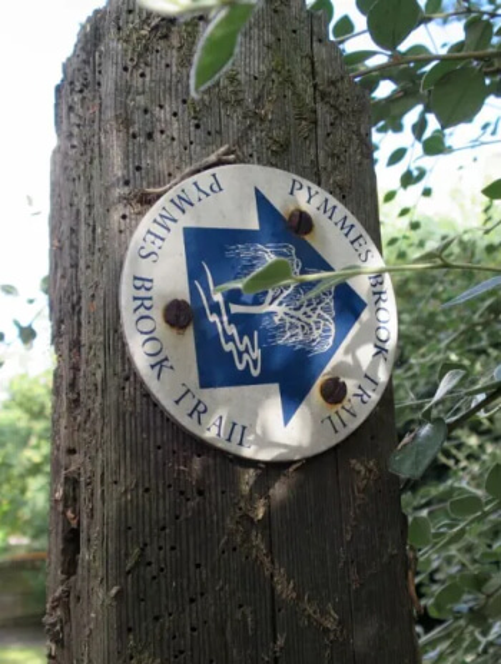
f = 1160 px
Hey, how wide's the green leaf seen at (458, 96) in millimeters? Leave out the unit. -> 21
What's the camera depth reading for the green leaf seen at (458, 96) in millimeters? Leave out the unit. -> 496
